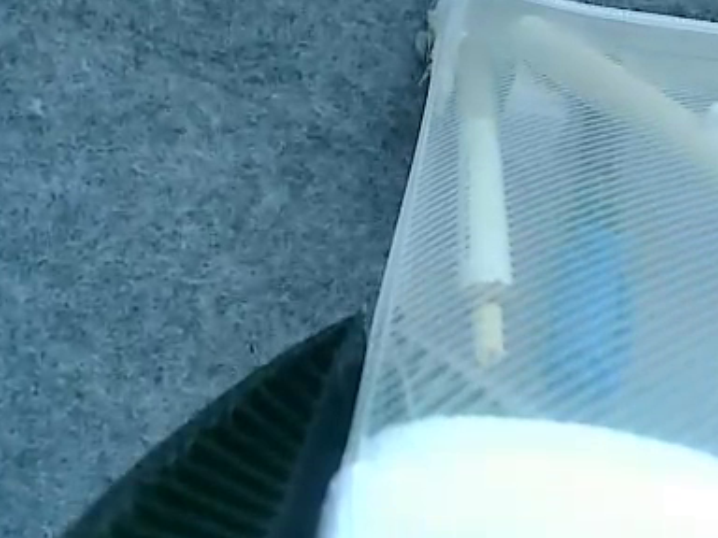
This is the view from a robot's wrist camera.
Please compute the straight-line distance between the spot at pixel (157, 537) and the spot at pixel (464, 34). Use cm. 19.3 centimetres
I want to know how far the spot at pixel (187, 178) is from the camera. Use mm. 261 millimetres
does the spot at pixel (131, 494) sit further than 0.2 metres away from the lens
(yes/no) no
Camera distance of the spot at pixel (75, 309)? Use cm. 26.2 centimetres
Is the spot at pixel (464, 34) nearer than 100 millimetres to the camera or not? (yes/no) no
